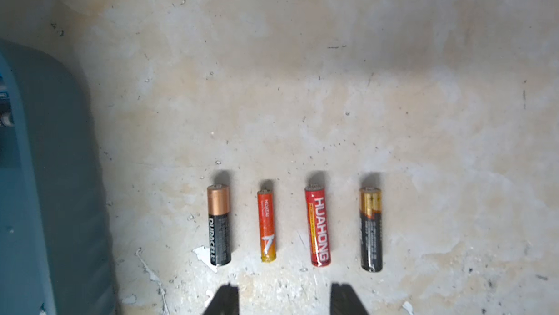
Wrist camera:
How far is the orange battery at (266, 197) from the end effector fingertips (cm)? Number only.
11
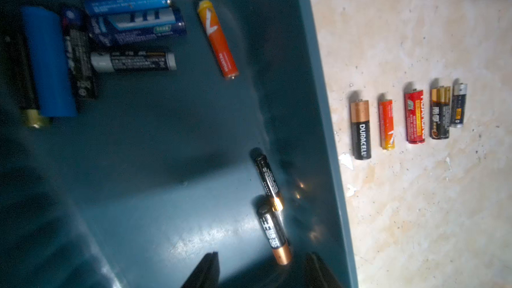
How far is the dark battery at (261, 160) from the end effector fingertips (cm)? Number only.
7
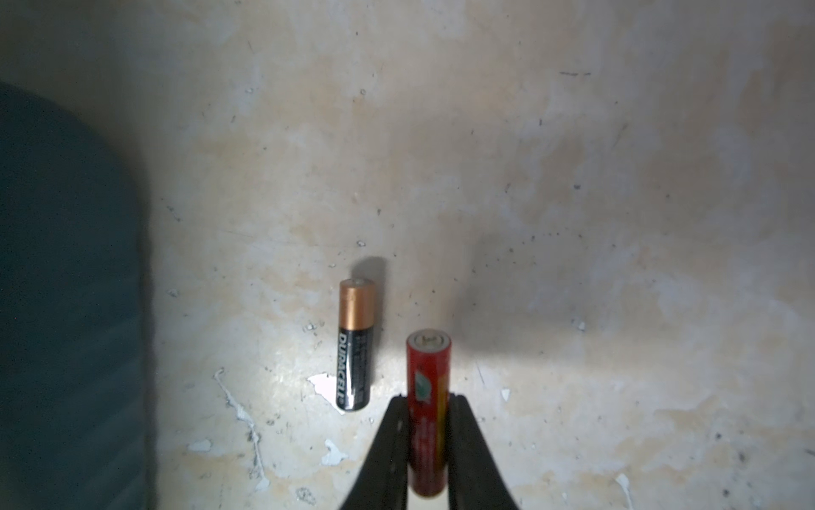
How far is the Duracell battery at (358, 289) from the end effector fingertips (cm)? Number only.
5
